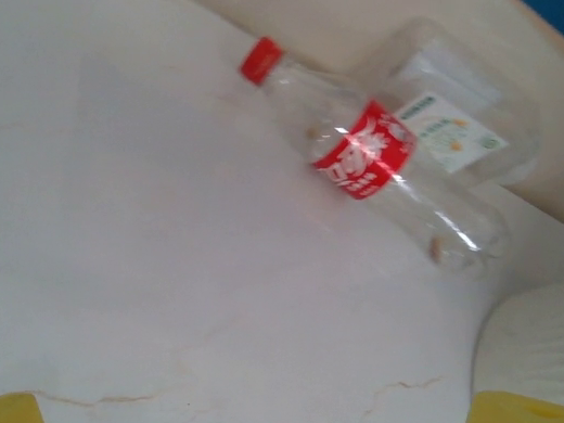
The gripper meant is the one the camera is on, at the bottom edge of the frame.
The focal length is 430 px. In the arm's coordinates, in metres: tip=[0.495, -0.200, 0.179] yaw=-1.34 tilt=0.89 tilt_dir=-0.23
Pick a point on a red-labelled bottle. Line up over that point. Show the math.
Red-labelled bottle: at (366, 150)
Spot straight below the gripper: (113, 404)
Offset right in the picture ≈ 0.138 m
Offset up in the picture ≈ 0.158 m
Picture right, in the arm's axes = (cos(yaw), sin(yaw)) = (cos(-1.34), sin(-1.34)) = (0.229, -0.973)
Picture up, in the arm's axes = (-sin(yaw), cos(yaw)) = (0.973, 0.229)
Move = offset right × picture right + offset up × picture up = 0.138 × (0.229, -0.973) + 0.158 × (0.973, 0.229) = (0.185, -0.098) m
New position = tip + move = (0.495, -0.200) + (0.185, -0.098) = (0.680, -0.298) m
Length of the move = √(0.185² + (-0.098)²) = 0.209 m
Lined up already (within 0.02 m)? 0.209 ≥ 0.02, so no
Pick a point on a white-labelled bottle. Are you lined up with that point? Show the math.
White-labelled bottle: at (448, 120)
Spot straight below the gripper: (113, 404)
Offset right in the picture ≈ 0.214 m
Offset up in the picture ≈ 0.199 m
Picture right, in the arm's axes = (cos(yaw), sin(yaw)) = (cos(-1.34), sin(-1.34)) = (0.229, -0.973)
Picture up, in the arm's axes = (-sin(yaw), cos(yaw)) = (0.973, 0.229)
Move = offset right × picture right + offset up × picture up = 0.214 × (0.229, -0.973) + 0.199 × (0.973, 0.229) = (0.243, -0.163) m
New position = tip + move = (0.495, -0.200) + (0.243, -0.163) = (0.738, -0.363) m
Length of the move = √(0.243² + (-0.163)²) = 0.293 m
Lined up (within 0.02 m)? 0.293 ≥ 0.02, so no
